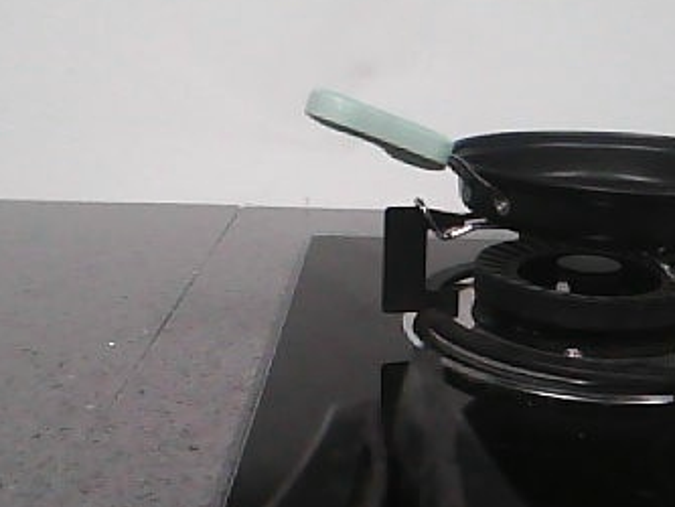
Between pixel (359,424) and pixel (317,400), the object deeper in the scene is pixel (317,400).
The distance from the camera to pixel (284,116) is 73.2 centimetres.
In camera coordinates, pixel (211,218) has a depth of 71.7 centimetres.
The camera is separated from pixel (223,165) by 74.5 centimetres.
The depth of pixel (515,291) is 43.6 centimetres.
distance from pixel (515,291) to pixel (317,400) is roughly 10.1 centimetres
